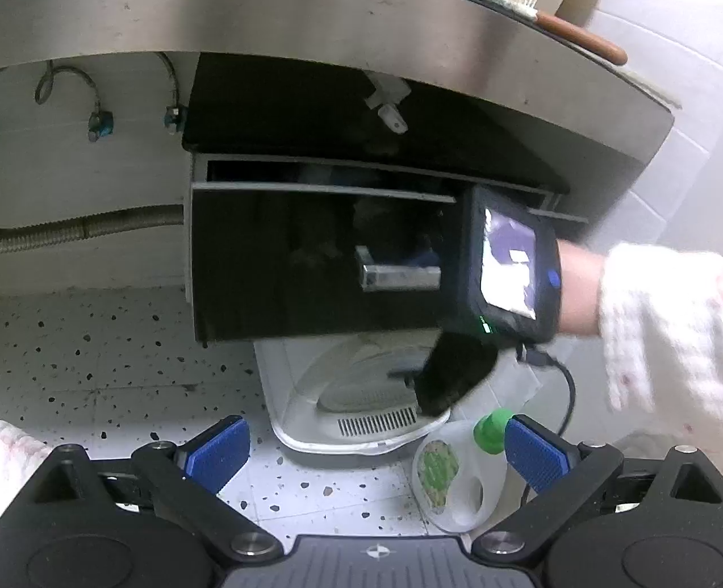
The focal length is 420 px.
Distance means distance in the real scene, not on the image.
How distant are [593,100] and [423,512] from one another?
70.3cm

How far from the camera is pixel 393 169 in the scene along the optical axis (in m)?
0.438

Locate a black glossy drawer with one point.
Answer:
(322,260)

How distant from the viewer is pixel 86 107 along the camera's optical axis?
2.044ft

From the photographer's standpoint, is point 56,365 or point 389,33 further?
point 56,365

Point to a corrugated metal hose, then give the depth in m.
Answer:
(39,231), 0.536 m

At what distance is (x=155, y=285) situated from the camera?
39.28 inches

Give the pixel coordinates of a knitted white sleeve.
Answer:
(708,334)

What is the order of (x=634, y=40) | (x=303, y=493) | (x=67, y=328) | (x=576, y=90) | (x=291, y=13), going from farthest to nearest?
(x=67, y=328) > (x=303, y=493) > (x=634, y=40) > (x=576, y=90) > (x=291, y=13)

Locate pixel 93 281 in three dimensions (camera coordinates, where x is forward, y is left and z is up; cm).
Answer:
(92.2, 68.1, 4.3)

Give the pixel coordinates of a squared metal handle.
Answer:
(399, 272)

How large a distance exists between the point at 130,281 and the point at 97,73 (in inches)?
21.19

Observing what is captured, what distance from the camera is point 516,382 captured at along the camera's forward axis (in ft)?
1.946

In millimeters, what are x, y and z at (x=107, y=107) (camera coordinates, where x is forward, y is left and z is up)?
(640, 482, 360)

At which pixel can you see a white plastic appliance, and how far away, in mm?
[356,401], 692 mm

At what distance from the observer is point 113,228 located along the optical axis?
628mm

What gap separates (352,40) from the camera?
0.747 ft

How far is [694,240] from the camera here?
1.078 feet

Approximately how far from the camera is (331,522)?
0.663 m

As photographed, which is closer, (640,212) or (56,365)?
(640,212)

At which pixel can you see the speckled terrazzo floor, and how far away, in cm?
(95,355), 83.1 cm

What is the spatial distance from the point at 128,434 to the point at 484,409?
0.683 metres

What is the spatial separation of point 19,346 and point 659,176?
1237 mm
